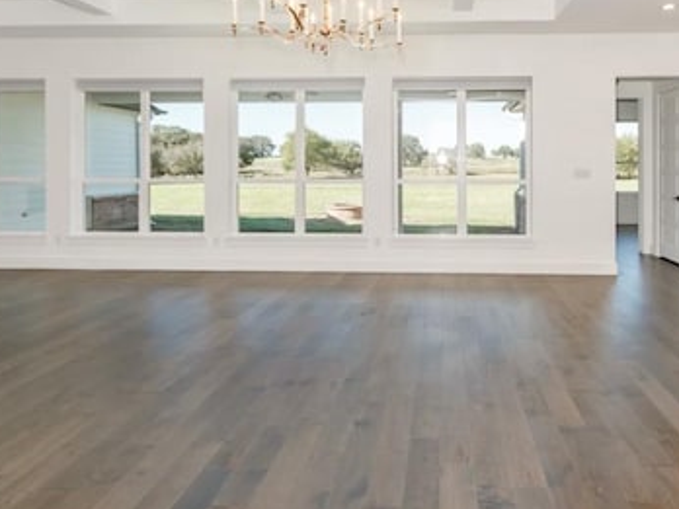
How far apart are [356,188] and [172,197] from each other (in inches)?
90.5

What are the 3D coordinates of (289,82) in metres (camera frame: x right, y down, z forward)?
(-0.59, -2.10, 7.99)

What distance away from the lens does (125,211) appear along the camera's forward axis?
8.47m

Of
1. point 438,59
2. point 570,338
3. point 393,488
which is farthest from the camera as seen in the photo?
point 438,59

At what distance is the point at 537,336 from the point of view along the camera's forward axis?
4.68 m

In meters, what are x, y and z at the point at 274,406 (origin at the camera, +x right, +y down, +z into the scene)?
(-0.32, 0.76, 3.39)

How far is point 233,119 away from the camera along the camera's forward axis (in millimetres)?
8068

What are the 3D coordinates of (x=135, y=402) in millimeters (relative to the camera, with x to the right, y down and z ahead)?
(-1030, 751, 3509)

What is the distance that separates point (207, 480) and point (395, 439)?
0.81 m

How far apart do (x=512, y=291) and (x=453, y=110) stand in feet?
8.54

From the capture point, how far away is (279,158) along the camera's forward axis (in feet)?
27.0

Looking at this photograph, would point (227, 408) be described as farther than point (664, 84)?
No

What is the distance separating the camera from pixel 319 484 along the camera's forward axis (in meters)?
2.53

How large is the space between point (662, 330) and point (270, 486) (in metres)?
3.49

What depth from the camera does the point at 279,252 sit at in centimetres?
803

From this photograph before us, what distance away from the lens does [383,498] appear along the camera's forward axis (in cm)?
241

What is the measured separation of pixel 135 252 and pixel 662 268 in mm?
6446

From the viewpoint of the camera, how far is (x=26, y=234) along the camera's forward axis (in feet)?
27.6

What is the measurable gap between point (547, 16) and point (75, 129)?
5.71 meters

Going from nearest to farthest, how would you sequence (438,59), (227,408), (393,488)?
(393,488) → (227,408) → (438,59)

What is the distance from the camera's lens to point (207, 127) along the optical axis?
8.04 metres

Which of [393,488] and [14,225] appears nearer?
[393,488]

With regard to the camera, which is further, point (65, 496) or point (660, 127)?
point (660, 127)
